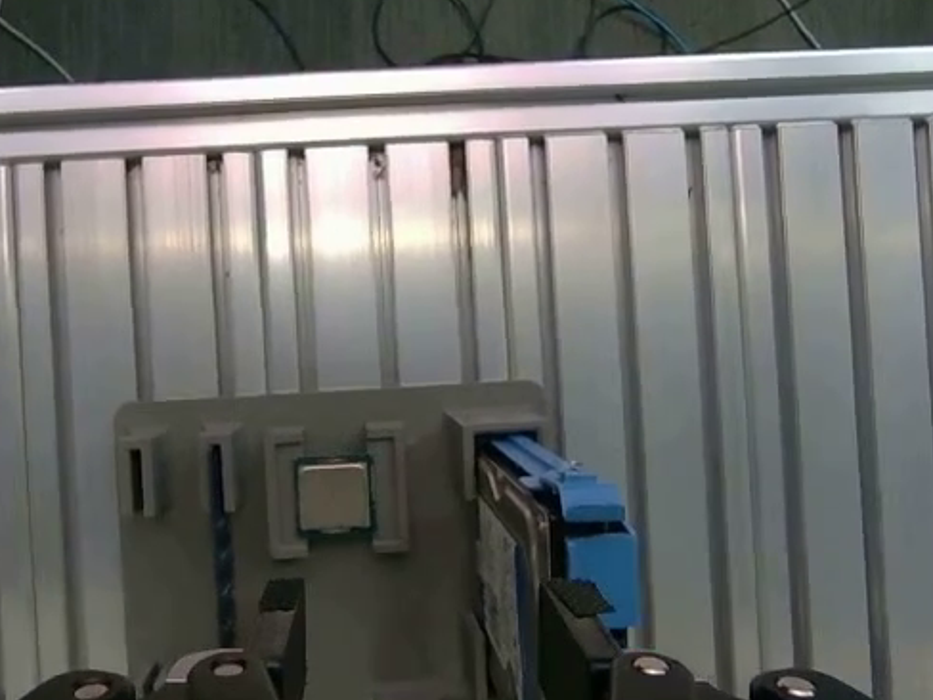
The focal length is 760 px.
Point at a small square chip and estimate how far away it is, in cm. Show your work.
Pixel: (333, 498)
Endpoints: (334, 459), (334, 532)
Apparent size = 532 - 459 = 73 px
Physical size: about 3.4 cm
Distance from the camera = focal length * physical size / apparent size = 760 * 3.4 / 73 = 35.4 cm
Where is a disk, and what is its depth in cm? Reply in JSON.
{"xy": [505, 567], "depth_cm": 27.7}
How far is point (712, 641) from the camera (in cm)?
37.6
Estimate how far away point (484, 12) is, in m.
1.229
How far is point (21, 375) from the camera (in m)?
0.369
